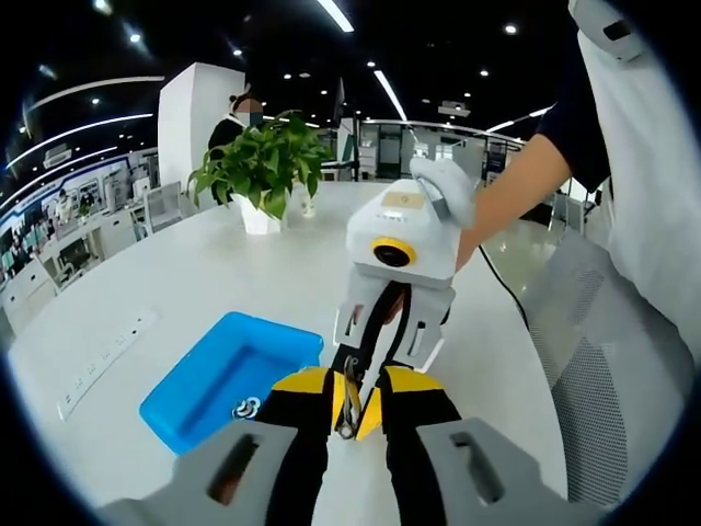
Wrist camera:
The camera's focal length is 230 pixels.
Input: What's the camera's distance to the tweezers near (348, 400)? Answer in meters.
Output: 0.14
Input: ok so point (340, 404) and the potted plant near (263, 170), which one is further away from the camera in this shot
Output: potted plant near (263, 170)
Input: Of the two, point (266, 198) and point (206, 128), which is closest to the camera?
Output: point (266, 198)
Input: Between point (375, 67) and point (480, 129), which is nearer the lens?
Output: point (375, 67)
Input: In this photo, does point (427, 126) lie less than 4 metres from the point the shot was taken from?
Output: Nope
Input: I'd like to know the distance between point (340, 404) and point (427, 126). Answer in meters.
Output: 6.13
